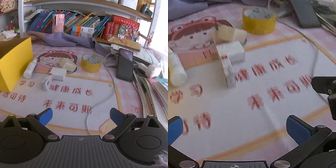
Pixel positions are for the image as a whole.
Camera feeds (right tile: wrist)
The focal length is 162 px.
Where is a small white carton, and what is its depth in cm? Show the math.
Pixel: (228, 70)
Edge pixels: (224, 57), (232, 87)
Size in pixels = sqrt((232 - 224)^2 + (87 - 57)^2) = 31 px
True size ≈ 5.4 cm
Depth = focal length * true size / size in pixels = 162 * 5.4 / 31 = 28.2 cm
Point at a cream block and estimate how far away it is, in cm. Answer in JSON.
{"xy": [230, 34], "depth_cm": 32.1}
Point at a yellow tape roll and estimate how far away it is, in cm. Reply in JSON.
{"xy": [259, 21], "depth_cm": 36.0}
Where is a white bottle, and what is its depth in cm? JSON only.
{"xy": [175, 67], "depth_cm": 27.3}
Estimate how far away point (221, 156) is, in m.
0.19
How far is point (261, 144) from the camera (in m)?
0.20
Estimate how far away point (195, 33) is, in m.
0.41
